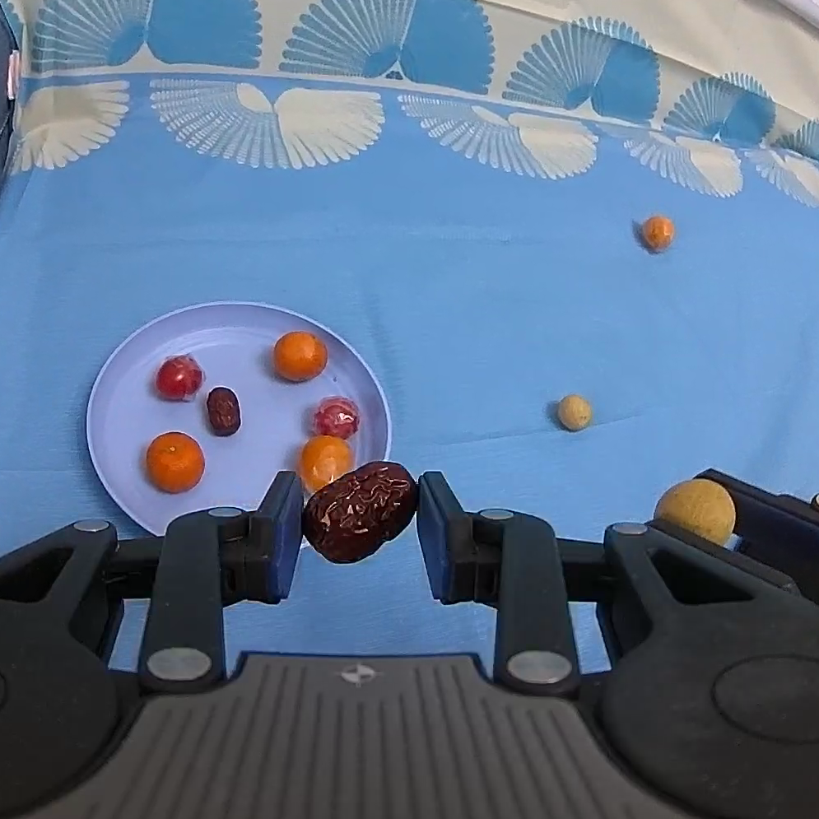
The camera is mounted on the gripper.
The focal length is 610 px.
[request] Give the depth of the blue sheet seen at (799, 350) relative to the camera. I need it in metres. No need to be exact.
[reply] ~0.57 metres
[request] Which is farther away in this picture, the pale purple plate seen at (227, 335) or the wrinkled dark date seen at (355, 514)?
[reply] the pale purple plate
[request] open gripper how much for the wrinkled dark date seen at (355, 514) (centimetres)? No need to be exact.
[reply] ~2 centimetres
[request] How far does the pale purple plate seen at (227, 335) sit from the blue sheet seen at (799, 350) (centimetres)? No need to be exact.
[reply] ~62 centimetres
